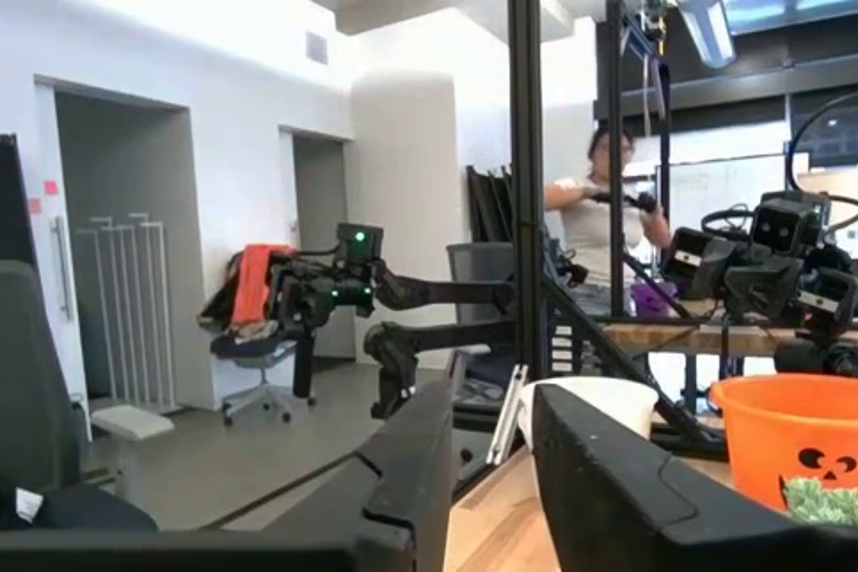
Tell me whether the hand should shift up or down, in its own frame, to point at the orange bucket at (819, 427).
down
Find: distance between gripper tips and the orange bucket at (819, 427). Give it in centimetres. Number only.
44
